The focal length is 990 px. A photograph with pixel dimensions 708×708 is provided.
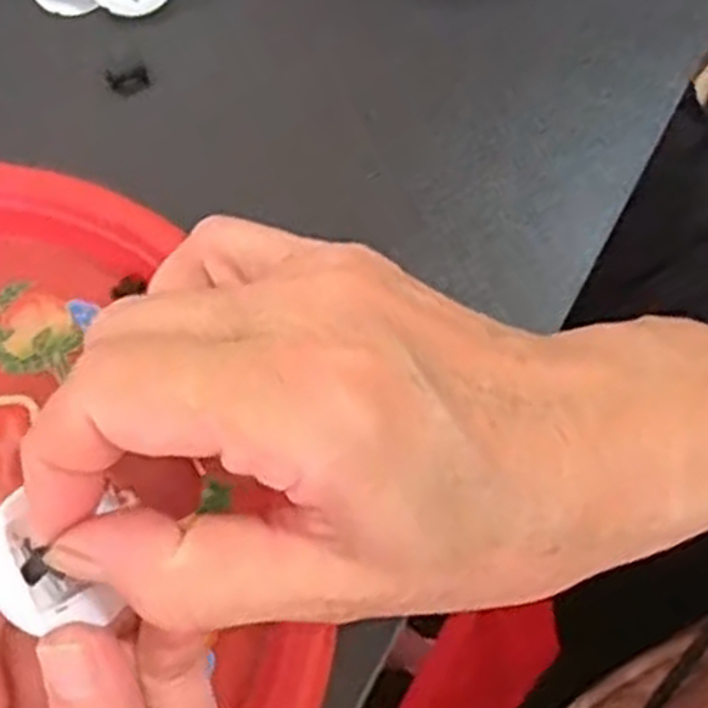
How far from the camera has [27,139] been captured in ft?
1.242

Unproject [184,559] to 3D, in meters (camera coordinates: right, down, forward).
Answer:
(-0.033, 0.039, 0.197)

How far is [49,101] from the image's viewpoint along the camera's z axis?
376 mm

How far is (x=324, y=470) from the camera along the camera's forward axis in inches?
6.89

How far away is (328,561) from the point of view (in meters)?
0.198

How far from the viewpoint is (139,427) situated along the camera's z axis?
7.18 inches

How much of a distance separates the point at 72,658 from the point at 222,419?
0.064 metres

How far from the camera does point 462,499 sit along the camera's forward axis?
0.187 meters

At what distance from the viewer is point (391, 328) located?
0.186 m

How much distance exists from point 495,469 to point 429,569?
0.023m

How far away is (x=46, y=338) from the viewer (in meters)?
0.332

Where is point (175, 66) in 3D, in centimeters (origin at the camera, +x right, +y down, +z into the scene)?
(-7.0, -11.2, 37.2)

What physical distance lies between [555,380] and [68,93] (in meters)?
0.252

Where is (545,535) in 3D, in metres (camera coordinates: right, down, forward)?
(0.036, 0.034, 0.198)

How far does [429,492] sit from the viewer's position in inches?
7.22
